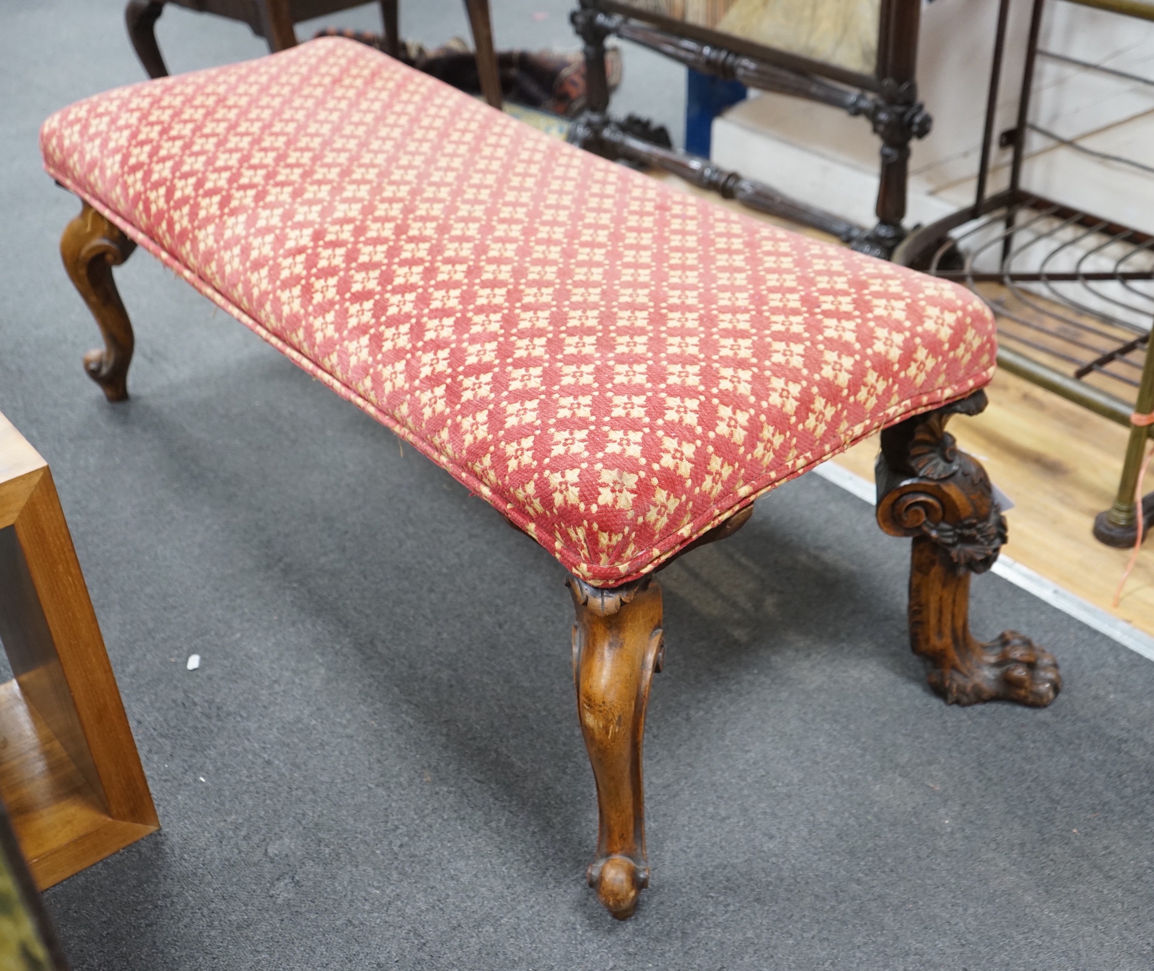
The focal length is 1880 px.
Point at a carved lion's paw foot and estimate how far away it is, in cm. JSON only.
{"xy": [1003, 674], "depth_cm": 189.8}
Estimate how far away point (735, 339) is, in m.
1.649
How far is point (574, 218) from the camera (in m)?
1.885
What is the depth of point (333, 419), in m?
2.449
